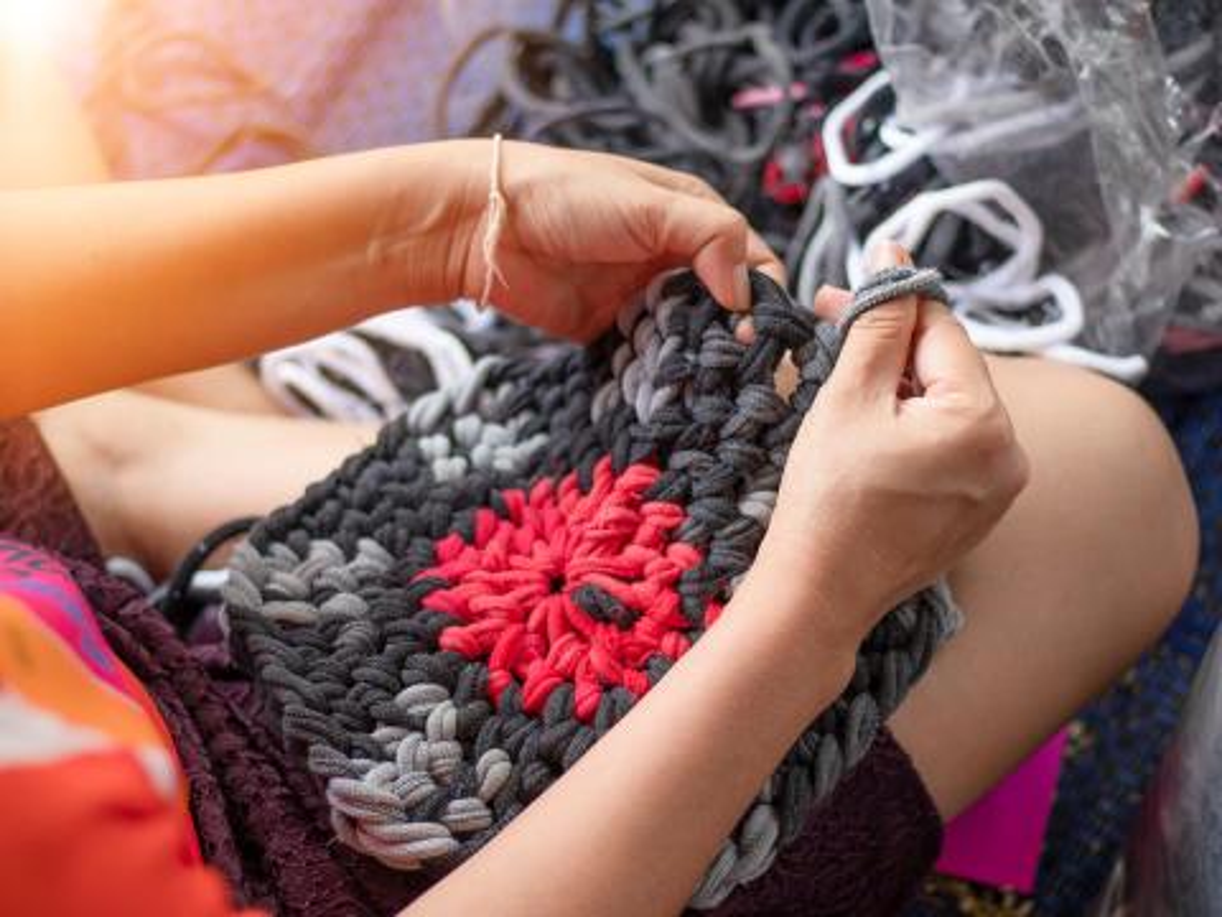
Operator: Is the red yarn located at (548, 576) more than 300 millimeters wide, edge to edge? True or false?
Robot: False
Operator: Longest visible extent of the gray loop of fabric located at (892, 291)? Reply in plain English.
Robot: I make the gray loop of fabric located at (892, 291) about 46 millimeters.
Operator: Guess how far the gray loop of fabric located at (892, 291) is from the lens. Reply in plain English.
Robot: Looks like 836 millimeters.
